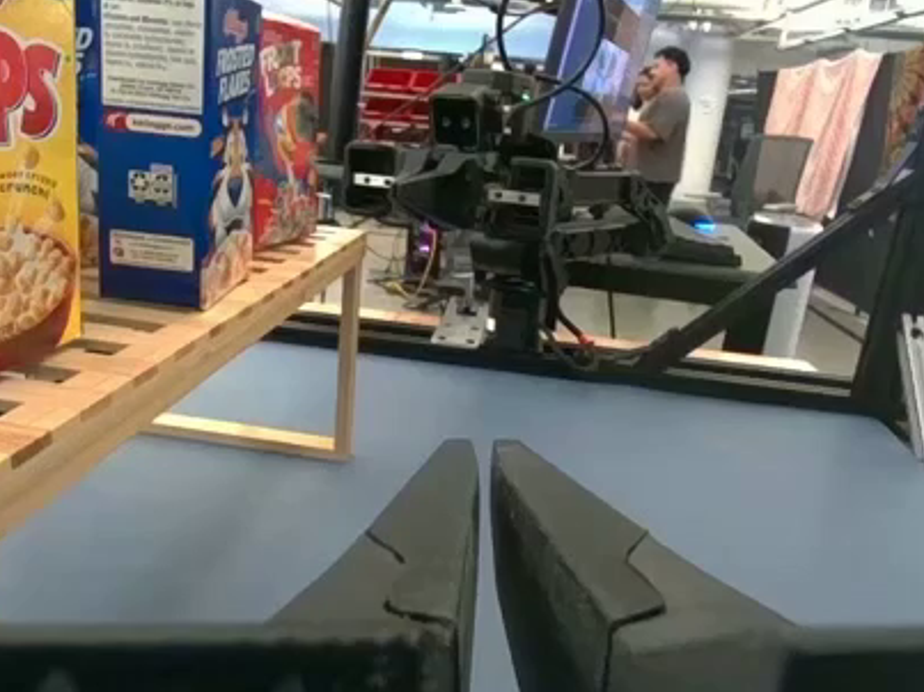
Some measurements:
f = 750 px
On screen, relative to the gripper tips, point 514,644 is lower.
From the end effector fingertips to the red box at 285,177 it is 30.6 centimeters.
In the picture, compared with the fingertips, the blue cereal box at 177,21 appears higher.
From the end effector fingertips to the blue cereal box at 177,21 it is 21.4 centimeters.
